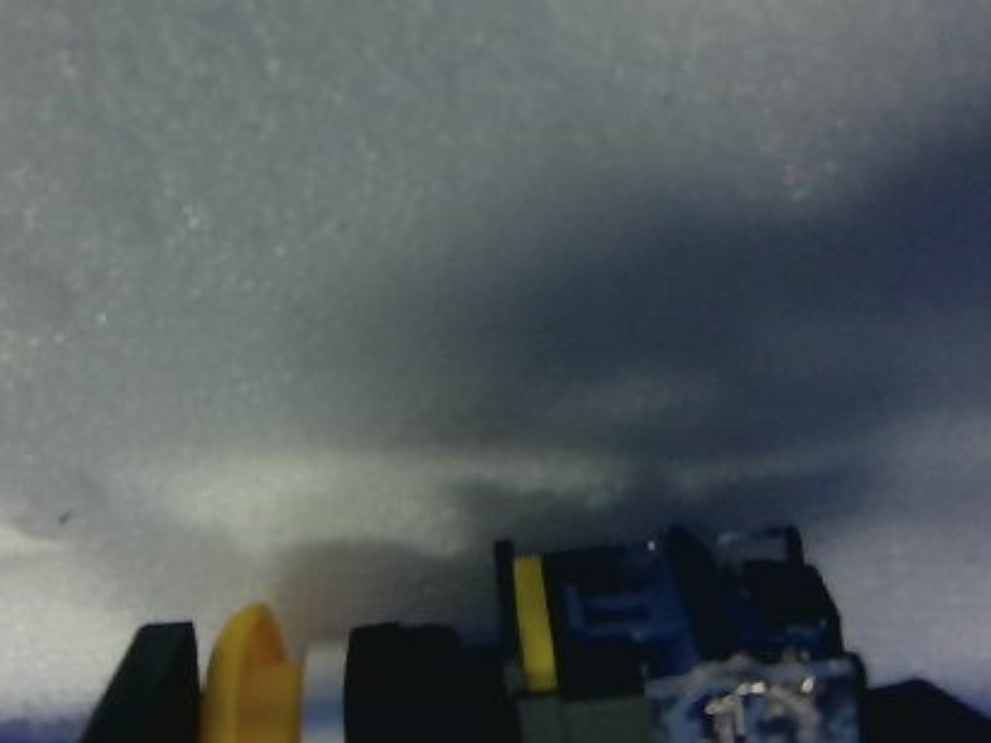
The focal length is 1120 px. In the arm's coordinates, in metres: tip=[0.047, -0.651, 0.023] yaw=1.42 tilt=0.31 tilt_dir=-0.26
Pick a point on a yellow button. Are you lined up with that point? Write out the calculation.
Yellow button: at (566, 722)
Where the gripper would land: (526, 647)
Gap right in the image ≈ 0.004 m
Gap up in the image ≈ 0.016 m (measured in the arm's xy plane; from this camera angle, the point appears below the landing spot)
Image right, in the arm's axes = (cos(yaw), sin(yaw)) = (cos(1.42), sin(1.42)) = (0.150, 0.989)
Image up, in the arm's axes = (-sin(yaw), cos(yaw)) = (-0.989, 0.150)
Move = gap right × image right + gap up × image up = 0.004 × (0.150, 0.989) + 0.016 × (-0.989, 0.150) = (-0.015, 0.006) m
Target = tip + move = (0.047, -0.651) + (-0.015, 0.006) = (0.032, -0.645) m
Distance to move = √((-0.015)² + 0.006²) = 0.016 m
Lined up (within 0.02 m)? 0.016 < 0.02, so yes
